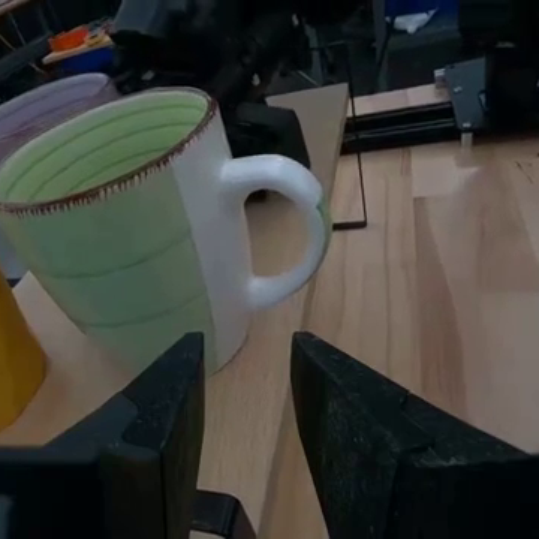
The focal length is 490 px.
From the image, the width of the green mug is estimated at 10.6 centimetres.
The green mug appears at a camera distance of 13.9 centimetres.
